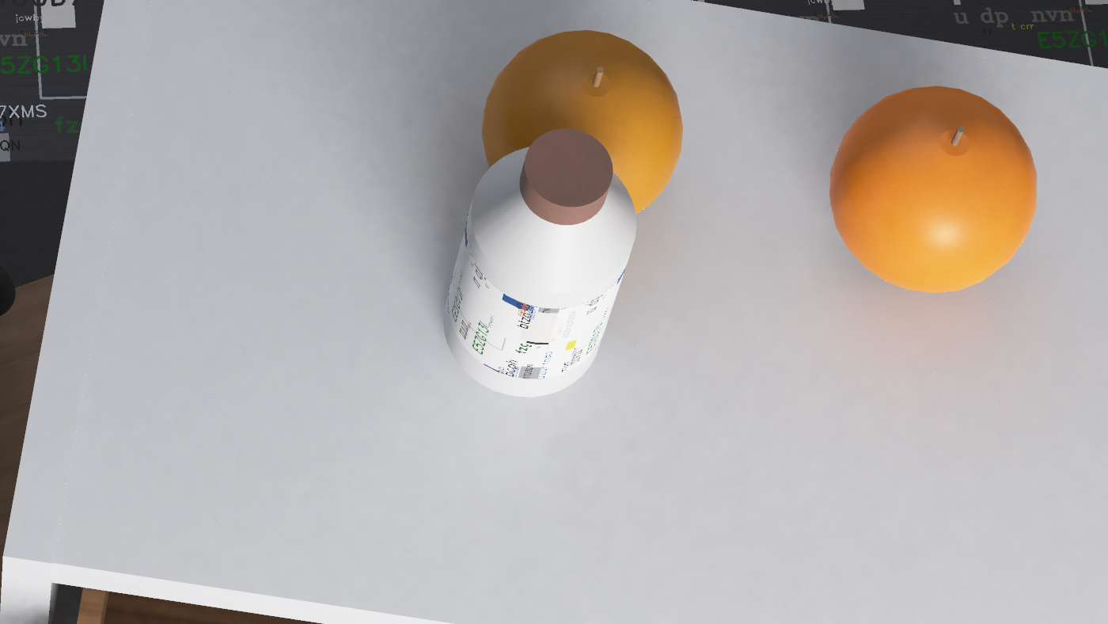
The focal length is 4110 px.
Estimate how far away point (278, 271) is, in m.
1.477
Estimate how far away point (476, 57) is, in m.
1.529
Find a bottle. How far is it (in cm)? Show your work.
Location: (540, 265)
Edges: (462, 237), (619, 286)
Apparent span = √((619 − 462)² + (286 − 237)²) = 164 px
Actual span ≈ 5.6 cm
Depth = focal length × actual span / apparent span = 4110 × 5.6 / 164 = 140.3 cm
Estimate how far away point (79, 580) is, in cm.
142.6
